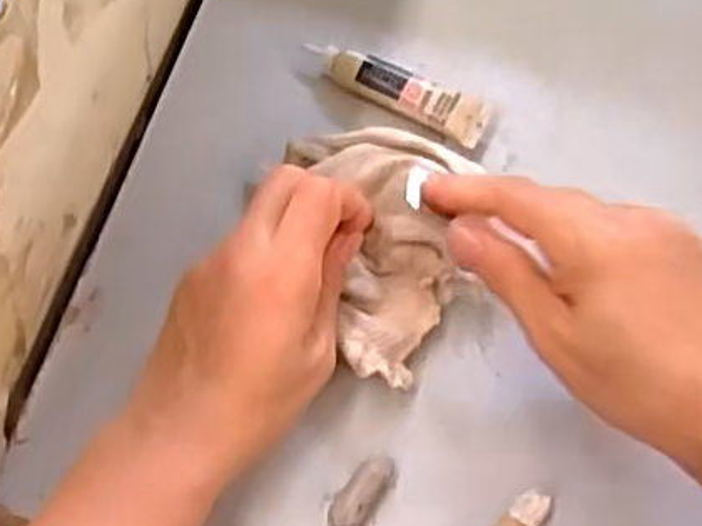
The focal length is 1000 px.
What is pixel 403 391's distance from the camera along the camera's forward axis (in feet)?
1.35

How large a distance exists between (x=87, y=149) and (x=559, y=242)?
0.19 meters

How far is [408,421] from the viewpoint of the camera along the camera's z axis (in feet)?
1.35

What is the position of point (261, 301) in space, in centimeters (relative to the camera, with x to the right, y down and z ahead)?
(-3.3, 1.4, 36.1)

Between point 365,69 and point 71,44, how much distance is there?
170 mm

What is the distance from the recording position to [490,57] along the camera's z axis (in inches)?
20.14

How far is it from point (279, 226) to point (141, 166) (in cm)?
11.1

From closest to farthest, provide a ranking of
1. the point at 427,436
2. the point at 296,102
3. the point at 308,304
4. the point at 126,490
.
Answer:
the point at 126,490
the point at 308,304
the point at 427,436
the point at 296,102

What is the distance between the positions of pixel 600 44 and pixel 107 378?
0.30m

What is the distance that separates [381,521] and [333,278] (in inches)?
3.83

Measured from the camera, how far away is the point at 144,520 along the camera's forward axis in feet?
1.08

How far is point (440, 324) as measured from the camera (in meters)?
0.43

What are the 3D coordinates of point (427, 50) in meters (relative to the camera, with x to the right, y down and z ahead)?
(0.037, -0.106, 0.506)

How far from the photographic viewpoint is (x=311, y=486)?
39.3 centimetres

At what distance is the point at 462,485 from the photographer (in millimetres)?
401

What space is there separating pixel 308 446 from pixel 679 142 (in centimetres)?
24.7

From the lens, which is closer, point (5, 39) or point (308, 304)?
point (5, 39)

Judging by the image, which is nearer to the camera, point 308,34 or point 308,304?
point 308,304

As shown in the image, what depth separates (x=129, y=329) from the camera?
41.3 cm

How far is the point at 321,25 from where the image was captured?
1.667 ft

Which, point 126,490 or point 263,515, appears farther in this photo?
point 263,515

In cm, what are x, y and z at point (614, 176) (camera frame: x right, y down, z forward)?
(12.5, -4.1, 49.1)

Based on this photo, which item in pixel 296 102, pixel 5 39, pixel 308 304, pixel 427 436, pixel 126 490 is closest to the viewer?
pixel 5 39
